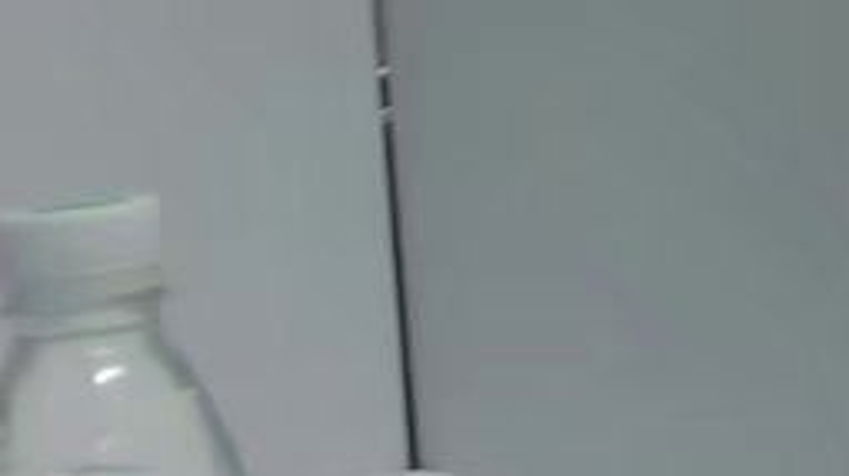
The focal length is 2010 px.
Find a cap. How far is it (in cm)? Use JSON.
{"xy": [71, 254], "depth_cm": 37.8}
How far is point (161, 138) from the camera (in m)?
0.85
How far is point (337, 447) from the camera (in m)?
0.89
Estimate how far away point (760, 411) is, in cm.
72.3
